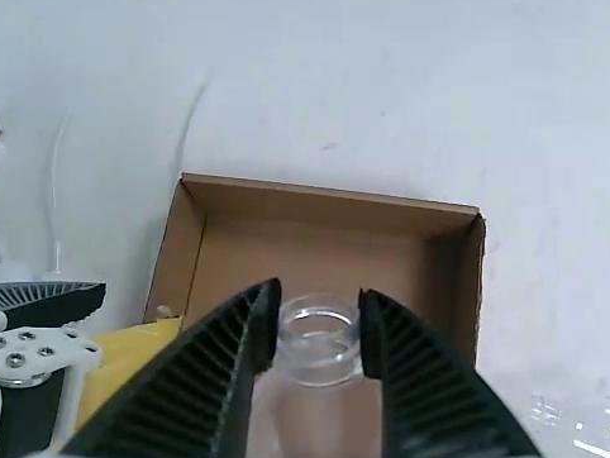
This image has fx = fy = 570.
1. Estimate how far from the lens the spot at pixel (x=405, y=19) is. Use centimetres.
36.9 cm, roughly.
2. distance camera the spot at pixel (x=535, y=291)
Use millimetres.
The spot at pixel (x=535, y=291) sits about 308 mm away.
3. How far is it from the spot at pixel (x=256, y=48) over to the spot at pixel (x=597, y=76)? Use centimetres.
About 21.6 cm apart.
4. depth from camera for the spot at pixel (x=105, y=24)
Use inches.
Somewhere near 15.8 in.
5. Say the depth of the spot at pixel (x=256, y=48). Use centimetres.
37.9 cm from the camera.
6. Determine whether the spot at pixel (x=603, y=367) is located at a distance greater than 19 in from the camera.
No.
